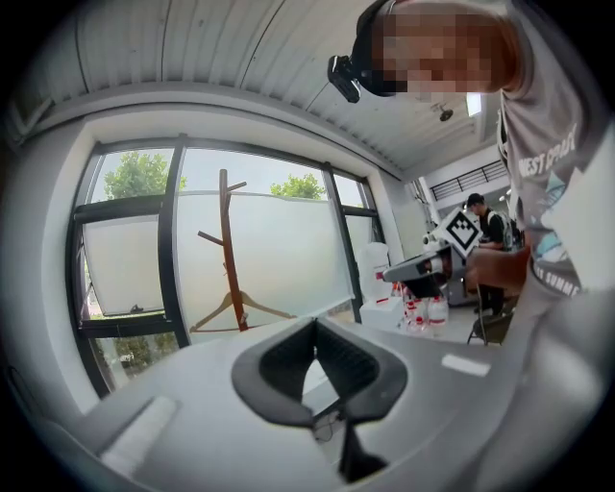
Query: Which one is closer up, point (x=184, y=277) or point (x=240, y=239)?
Result: Point (x=184, y=277)
Query: What's the 3D distance point (x=243, y=249) to point (x=254, y=155), in meters?
Result: 0.988 metres
Query: Let me know the depth of point (x=243, y=249). (in meters)
Result: 1.113 metres
Query: Work out how far point (x=254, y=155) is from the camera's viewpoint. (in meters)
Result: 1.299 metres
Query: For this image, determine the depth of point (x=233, y=233). (in meters)
Result: 1.085 metres
Query: Find the distance between point (x=349, y=150) and the camera. (in meters)
Result: 1.678 metres
Query: Checking: how far is point (x=178, y=218) from my camera right now, in meters?
Result: 0.860 metres
